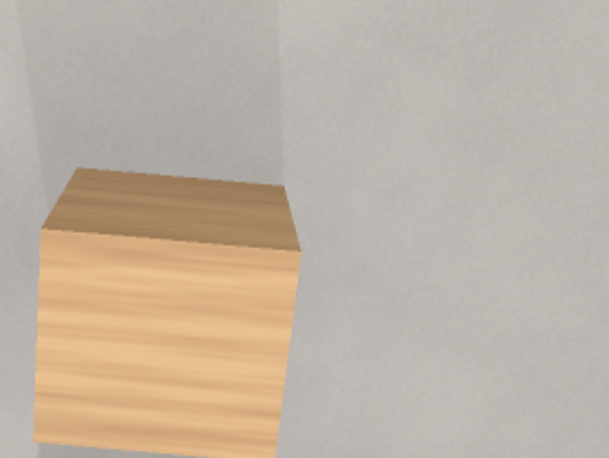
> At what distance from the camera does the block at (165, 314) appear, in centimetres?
15.6 cm
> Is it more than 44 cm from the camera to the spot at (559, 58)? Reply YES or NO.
NO
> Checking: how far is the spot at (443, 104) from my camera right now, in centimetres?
19.4 cm
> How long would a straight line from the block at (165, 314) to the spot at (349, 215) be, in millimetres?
54 mm
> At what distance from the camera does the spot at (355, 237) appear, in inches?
7.9 in
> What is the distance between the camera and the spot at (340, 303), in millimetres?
203 mm
